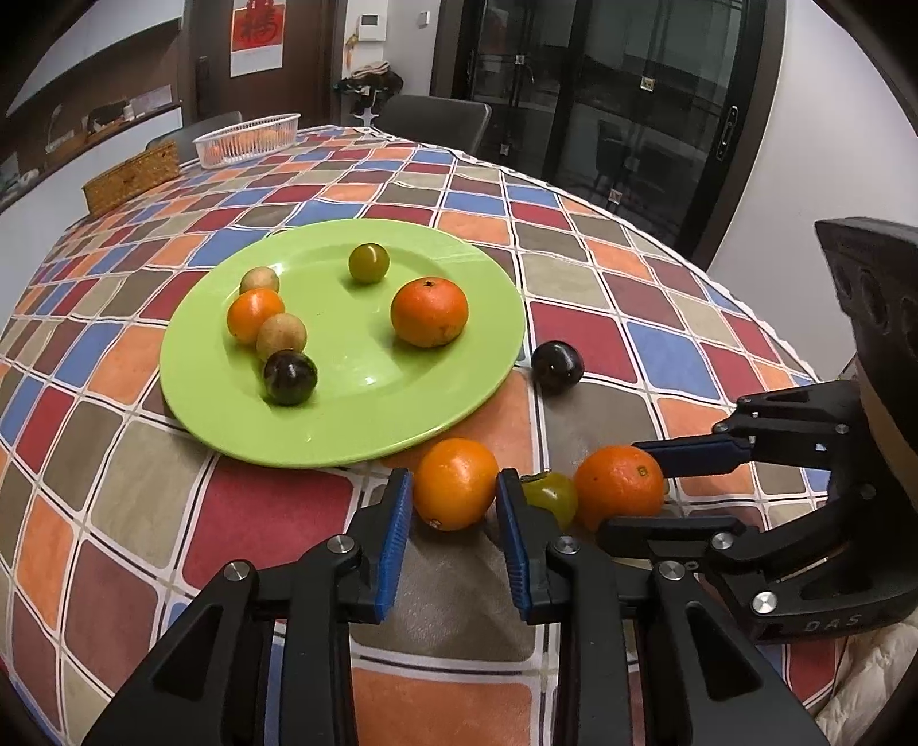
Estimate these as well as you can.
If the gripper always grabs whichever remaining object is closest to the camera, would it grab the dark plum earlier than the smooth orange fruit seen at (455, 483)?
a: yes b: no
Answer:
b
Using top-left origin pixel coordinates, which of the dark plum or the green tomato seen at (549, 496) has the minimum vertical coordinate?
a: the dark plum b: the green tomato
Answer:
a
